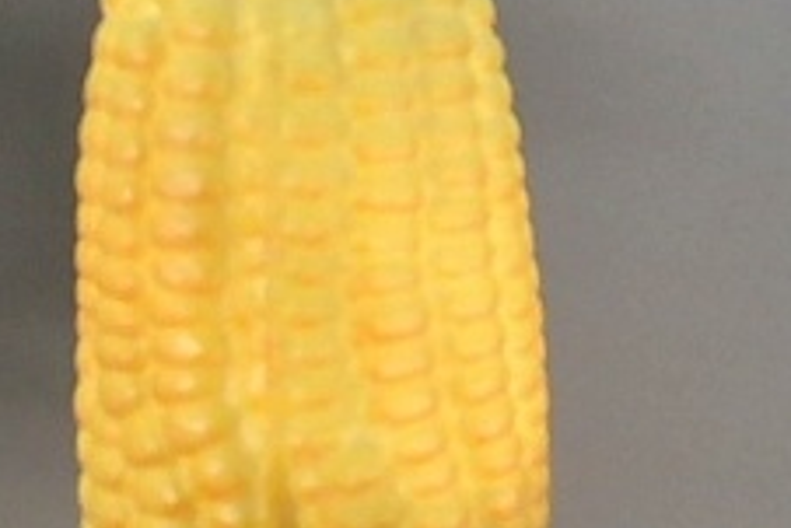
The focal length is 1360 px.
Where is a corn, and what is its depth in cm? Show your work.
Position in the image: (309, 264)
Endpoints: (78, 284), (537, 284)
Size in the image = 537 - 78 = 459 px
Physical size: about 4.2 cm
Depth = focal length * physical size / size in the image = 1360 * 4.2 / 459 = 12.4 cm
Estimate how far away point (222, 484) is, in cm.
11.4
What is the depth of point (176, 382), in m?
0.115
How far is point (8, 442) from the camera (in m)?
0.408
